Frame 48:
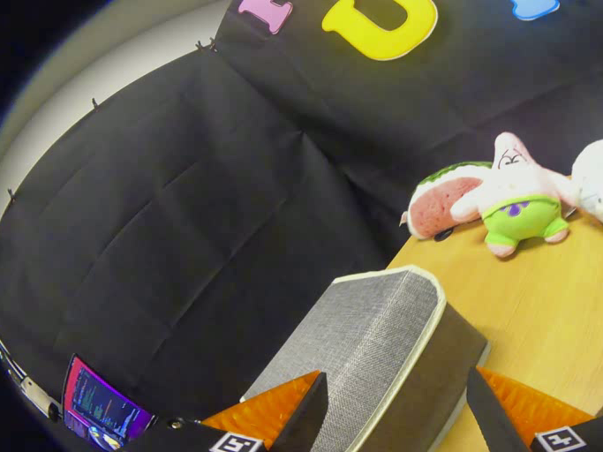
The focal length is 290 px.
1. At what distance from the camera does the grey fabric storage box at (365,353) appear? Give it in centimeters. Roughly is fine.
22
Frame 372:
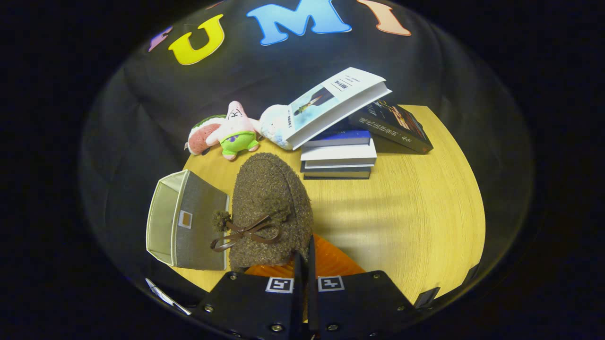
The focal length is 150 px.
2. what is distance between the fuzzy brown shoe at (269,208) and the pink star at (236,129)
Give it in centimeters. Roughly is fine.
43
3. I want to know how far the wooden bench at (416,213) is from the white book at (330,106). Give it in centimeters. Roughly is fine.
32
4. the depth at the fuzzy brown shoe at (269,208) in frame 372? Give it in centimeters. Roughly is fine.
12
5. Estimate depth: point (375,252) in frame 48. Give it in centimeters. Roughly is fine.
111
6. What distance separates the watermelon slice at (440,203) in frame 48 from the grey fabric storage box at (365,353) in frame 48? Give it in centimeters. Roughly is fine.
43
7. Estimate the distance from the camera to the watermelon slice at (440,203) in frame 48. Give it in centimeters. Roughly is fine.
53
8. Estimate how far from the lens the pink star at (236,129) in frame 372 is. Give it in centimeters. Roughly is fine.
45
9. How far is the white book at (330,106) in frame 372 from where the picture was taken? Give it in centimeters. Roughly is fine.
26
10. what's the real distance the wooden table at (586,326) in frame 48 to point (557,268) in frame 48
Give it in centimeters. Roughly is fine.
12
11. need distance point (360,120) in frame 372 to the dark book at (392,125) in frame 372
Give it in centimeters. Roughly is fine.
8
